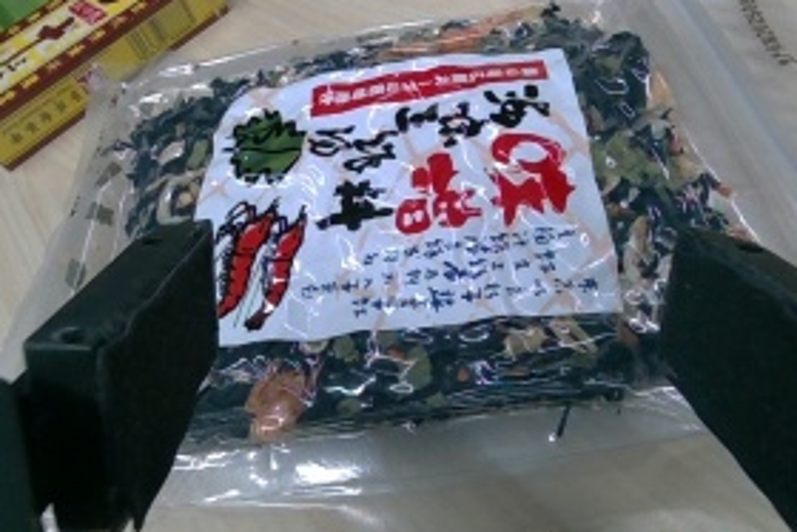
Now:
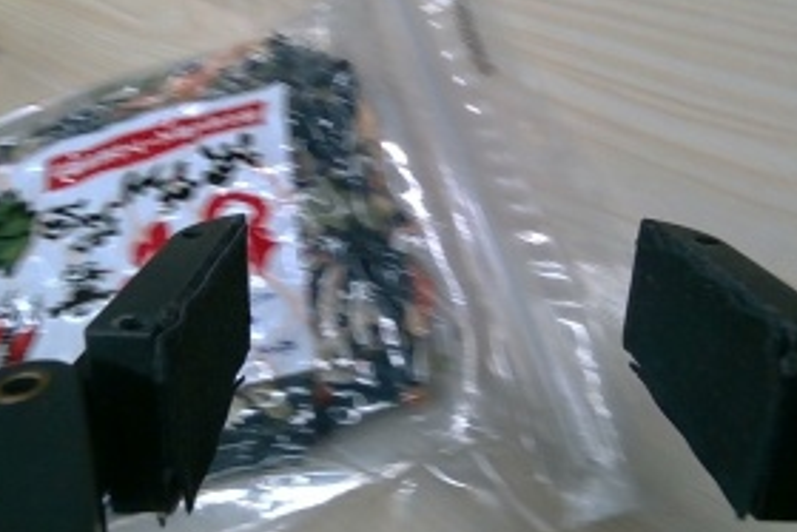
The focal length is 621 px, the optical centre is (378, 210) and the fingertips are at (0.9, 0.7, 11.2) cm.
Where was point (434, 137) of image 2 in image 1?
[731, 113]
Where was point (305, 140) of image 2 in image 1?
[593, 100]
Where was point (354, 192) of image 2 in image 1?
[652, 151]
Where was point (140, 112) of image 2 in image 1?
[410, 57]
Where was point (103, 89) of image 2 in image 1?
[367, 35]
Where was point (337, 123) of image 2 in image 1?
[628, 88]
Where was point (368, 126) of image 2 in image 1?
[664, 95]
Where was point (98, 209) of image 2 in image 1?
[368, 135]
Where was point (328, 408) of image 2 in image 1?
[638, 349]
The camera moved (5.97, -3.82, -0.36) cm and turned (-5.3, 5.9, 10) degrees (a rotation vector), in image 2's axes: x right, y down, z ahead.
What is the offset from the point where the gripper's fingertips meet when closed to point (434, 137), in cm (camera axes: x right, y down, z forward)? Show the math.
Same point in image 1: (731, 113)
Lens distortion: small
Corrected for the turn = (731, 113) rotated by (5.3, -5.9, -10) degrees = (632, 6)
Disparity in x = 632 - 434 = 198 px
Pixels from centre = 632 - 378 = 254 px
Depth = (focal length * move right - pixels from centre * move ahead) / disparity = (621 * 5.97 - 254 * (-0.36)) / 198 = (3707.37 - (-91.44)) / 198 = 3798.81 / 198 = 19.2 cm
Right of the camera = (x - centre x) * depth / focal length = (434 - 378) * 19.2 / 621 = 1.7 cm
Down from the camera = (y - centre y) * depth / focal length = (137 - 210) * 19.2 / 621 = -2.3 cm
Offset = (right, down, depth) - fingertips = (1.7, -2.3, 19.2) - (0.9, 0.7, 11.2) = (0.8, -3.0, 8.0) cm
Would the fingertips close on that exact spot? no
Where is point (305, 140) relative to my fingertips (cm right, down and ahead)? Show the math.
Same point in image 1: (593, 100)
Lens distortion: small
Corrected for the turn = (593, 100) rotated by (5.3, -5.9, -10) degrees = (501, 14)
Disparity in x = 501 - 305 = 196 px
Pixels from centre = 501 - 378 = 123 px
Depth = (focal length * move right - pixels from centre * move ahead) / disparity = (621 * 5.97 - 123 * (-0.36)) / 196 = (3707.37 - (-44.28)) / 196 = 3751.65 / 196 = 19.1 cm
Right of the camera = (x - centre x) * depth / focal length = (305 - 378) * 19.1 / 621 = -2.2 cm
Down from the camera = (y - centre y) * depth / focal length = (140 - 210) * 19.1 / 621 = -2.2 cm
Offset = (right, down, depth) - fingertips = (-2.2, -2.2, 19.1) - (0.9, 0.7, 11.2) = (-3.1, -2.9, 7.9) cm
Would the fingertips close on that exact spot? no
